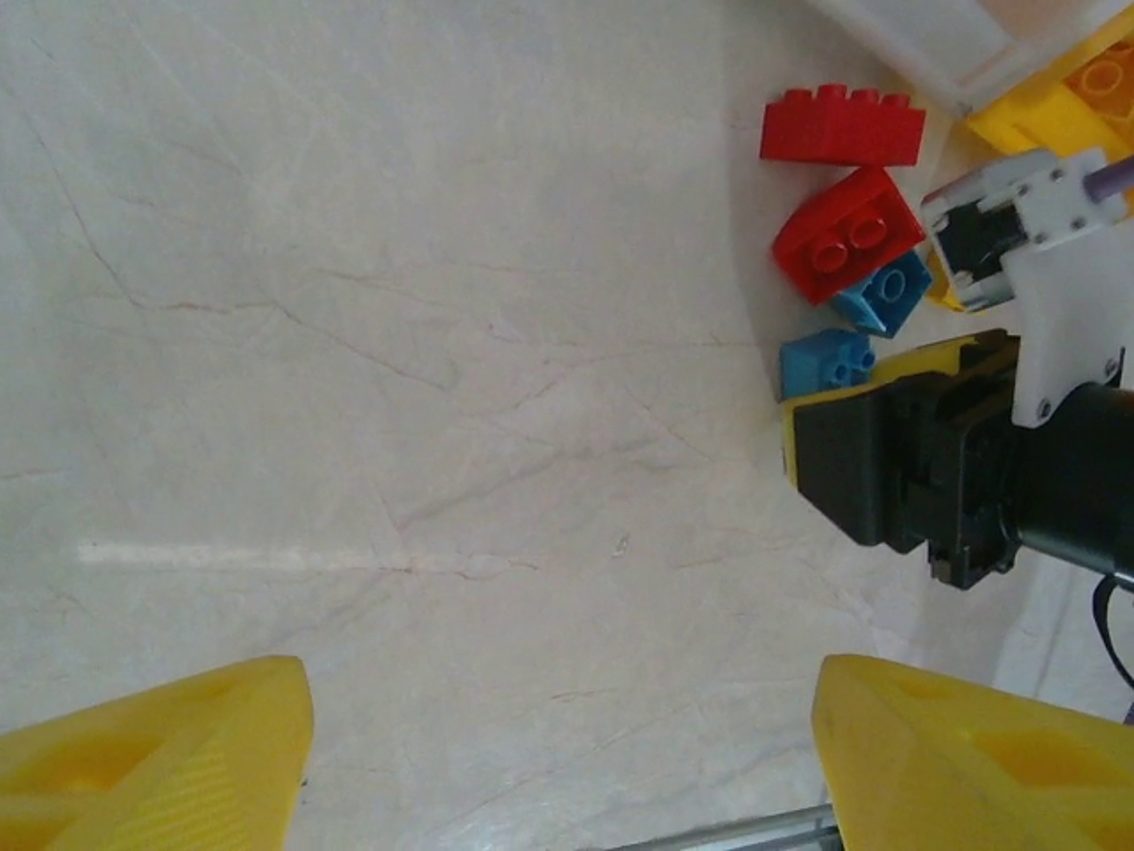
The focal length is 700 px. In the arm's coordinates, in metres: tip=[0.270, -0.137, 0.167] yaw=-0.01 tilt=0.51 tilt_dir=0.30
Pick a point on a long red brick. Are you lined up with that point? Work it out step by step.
Long red brick: pixel (842, 128)
Spot straight below the gripper: (336, 414)
Error right in the picture ~ 0.170 m
Error up in the picture ~ 0.088 m
Picture right, in the arm's axes = (cos(yaw), sin(yaw)) = (cos(-0.01), sin(-0.01)) = (1.000, -0.010)
Picture up, in the arm's axes = (-sin(yaw), cos(yaw)) = (0.010, 1.000)
Move = error right * picture right + error up * picture up = 0.170 * (1.000, -0.010) + 0.088 * (0.010, 1.000) = (0.171, 0.086) m
Goal = tip + move = (0.270, -0.137) + (0.171, 0.086) = (0.441, -0.051) m
Distance to move = sqrt(0.171**2 + 0.086**2) = 0.191 m
Lined up (within 0.02 m)? 0.191 >= 0.02, so no
